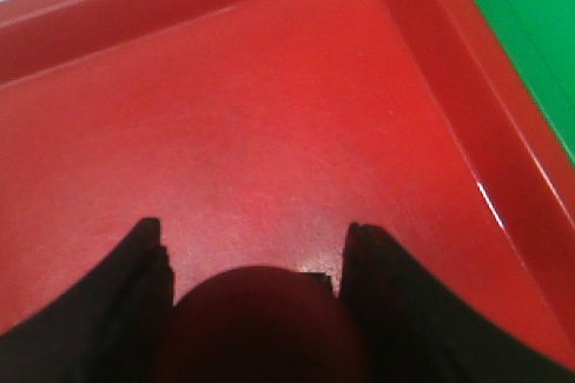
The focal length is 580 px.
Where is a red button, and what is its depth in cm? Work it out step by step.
Pixel: (257, 354)
Edges: (157, 354), (363, 354)
Span in the image = 363 - 157 = 206 px
Real span ≈ 3.6 cm
Distance = focal length × real span / span in the image = 580 × 3.6 / 206 = 10.1 cm
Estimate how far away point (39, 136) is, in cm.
25.9
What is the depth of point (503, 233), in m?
0.25
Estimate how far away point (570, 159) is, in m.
0.23
